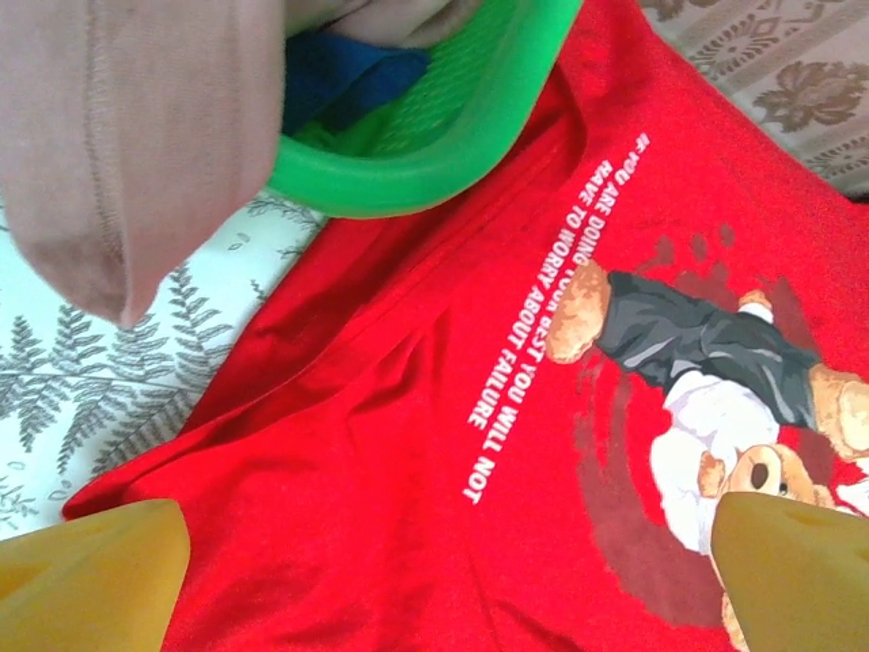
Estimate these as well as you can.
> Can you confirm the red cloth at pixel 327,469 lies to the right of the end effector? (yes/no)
No
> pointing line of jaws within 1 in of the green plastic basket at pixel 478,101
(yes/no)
No
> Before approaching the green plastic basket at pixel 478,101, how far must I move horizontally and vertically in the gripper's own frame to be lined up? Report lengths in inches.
It's 0.4 in to the right and 2.5 in up in the gripper's frame.
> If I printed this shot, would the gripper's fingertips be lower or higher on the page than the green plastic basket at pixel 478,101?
In the shot, the gripper's fingertips appear lower than the green plastic basket at pixel 478,101.
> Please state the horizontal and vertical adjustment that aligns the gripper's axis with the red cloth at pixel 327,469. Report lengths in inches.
To center the red cloth at pixel 327,469 on the tool axis, the gripper moves 1.9 in to the left and 3.0 in down.
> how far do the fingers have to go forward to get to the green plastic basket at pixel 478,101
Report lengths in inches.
About 4.6 in along the axis.
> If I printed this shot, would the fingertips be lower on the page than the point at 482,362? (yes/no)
Yes.
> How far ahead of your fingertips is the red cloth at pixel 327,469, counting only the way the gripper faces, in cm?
10.2 cm in the pointing direction.
